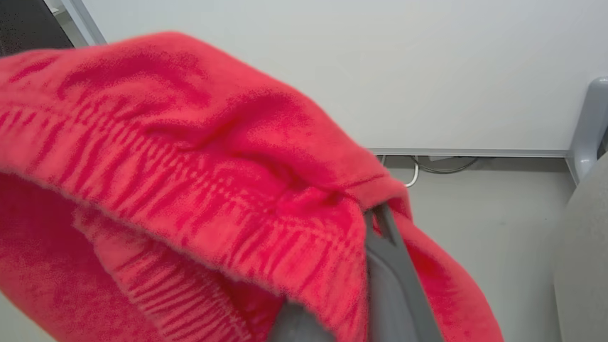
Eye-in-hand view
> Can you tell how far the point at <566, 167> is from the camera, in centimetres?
66.9 cm.
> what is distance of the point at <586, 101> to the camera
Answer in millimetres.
532 mm.
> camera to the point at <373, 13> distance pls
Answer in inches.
22.1 in.
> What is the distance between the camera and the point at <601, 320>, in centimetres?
26.4 cm.
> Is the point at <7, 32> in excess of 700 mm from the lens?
Yes.
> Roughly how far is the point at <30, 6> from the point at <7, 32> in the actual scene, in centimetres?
20.2 cm.
